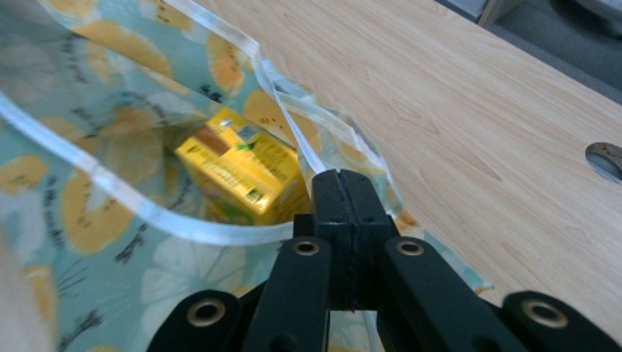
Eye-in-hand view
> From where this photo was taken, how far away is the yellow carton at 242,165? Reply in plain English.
16.7 cm.
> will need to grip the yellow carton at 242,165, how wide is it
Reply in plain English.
5.8 cm wide.
